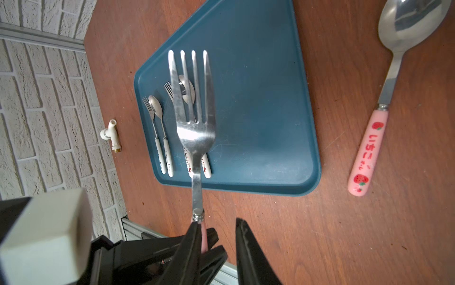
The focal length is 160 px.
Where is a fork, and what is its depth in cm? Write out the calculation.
Position in the image: (144, 99)
Opposite edges: (146, 98), (166, 171)
Span in the image = sqrt((166 - 146)^2 + (171 - 98)^2) = 76 px
True span ≈ 17.3 cm
Distance from the camera = focal length * true span / span in the image = 160 * 17.3 / 76 = 36.4 cm
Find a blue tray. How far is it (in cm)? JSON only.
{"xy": [264, 153], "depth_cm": 22.1}
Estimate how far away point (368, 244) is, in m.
0.169
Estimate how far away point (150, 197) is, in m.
0.479
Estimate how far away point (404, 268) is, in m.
0.155
